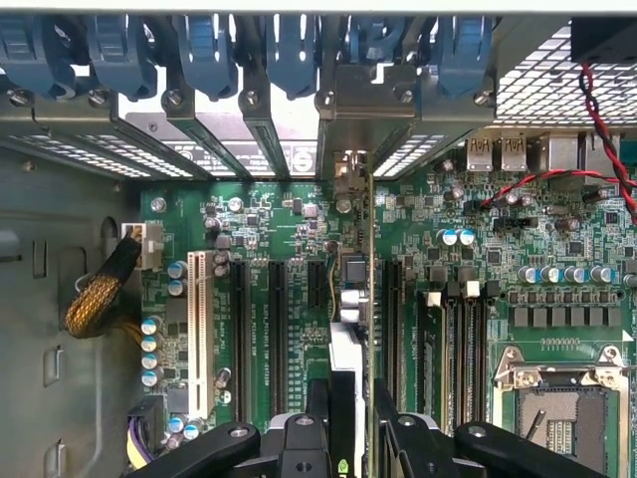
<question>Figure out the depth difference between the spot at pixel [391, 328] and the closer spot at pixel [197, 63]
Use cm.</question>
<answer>roughly 12.1 cm</answer>
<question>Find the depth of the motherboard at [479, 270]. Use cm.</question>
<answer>roughly 21.5 cm</answer>
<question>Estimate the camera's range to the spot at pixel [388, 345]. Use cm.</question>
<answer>roughly 21.3 cm</answer>
